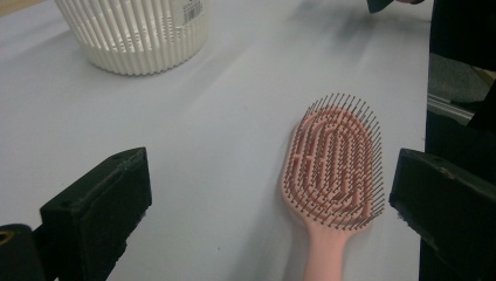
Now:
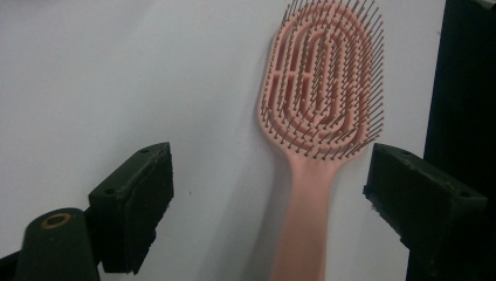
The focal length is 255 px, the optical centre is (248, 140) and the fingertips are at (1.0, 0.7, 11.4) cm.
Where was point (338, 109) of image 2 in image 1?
[347, 189]
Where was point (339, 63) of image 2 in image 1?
[347, 154]
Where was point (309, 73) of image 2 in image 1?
[323, 158]
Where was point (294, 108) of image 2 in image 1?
[311, 185]
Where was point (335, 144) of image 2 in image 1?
[345, 217]
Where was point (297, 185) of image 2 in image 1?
[314, 249]
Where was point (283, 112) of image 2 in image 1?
[303, 187]
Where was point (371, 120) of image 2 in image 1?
[374, 200]
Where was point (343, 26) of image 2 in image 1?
[350, 126]
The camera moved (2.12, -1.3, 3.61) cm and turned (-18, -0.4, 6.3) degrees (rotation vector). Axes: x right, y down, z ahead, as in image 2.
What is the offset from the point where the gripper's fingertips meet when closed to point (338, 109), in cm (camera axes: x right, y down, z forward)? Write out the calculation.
Match in image 1: (347, 189)
Lens distortion: small
With the camera's turn undone = (347, 189) rotated by (18, 0.4, -6.3) degrees = (349, 97)
Parallax in y = 97 - 109 = -12 px
Pixels from centre = 97 - 140 = -43 px
Depth = (focal length × move down - pixels from centre × move ahead) / parallax = (255 × (-1.3) - (-43) × 3.61) / (-12) = (-331.5 - (-155.23)) / (-12) = -176.27 / (-12) = 14.7 cm
Right of the camera = (x - centre x) × depth / focal length = (338 - 248) × 14.7 / 255 = 5.2 cm
Down from the camera = (y - centre y) × depth / focal length = (109 - 140) × 14.7 / 255 = -1.8 cm
From the fingertips = (right, down, depth) - fingertips = (5.2, -1.8, 14.7) - (1.0, 0.7, 11.4) = (4.2, -2.5, 3.3) cm
Would the fingertips close on that exact spot? no
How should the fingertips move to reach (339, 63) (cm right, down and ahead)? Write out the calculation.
Match in image 1: (347, 154)
Lens distortion: small, but the point shifts too little to triangulate reliably
Depth ≈ 17.1 cm
Right of the camera = (x - centre x) × depth / focal length = (339 - 248) × 17.1 / 255 = 6.1 cm
Down from the camera = (y - centre y) × depth / focal length = (63 - 140) × 17.1 / 255 = -5.2 cm
From the fingertips = (right, down, depth) - fingertips = (6.1, -5.2, 17.1) - (1.0, 0.7, 11.4) = (5.1, -5.9, 5.7) cm
Would the fingertips close on that exact spot? no
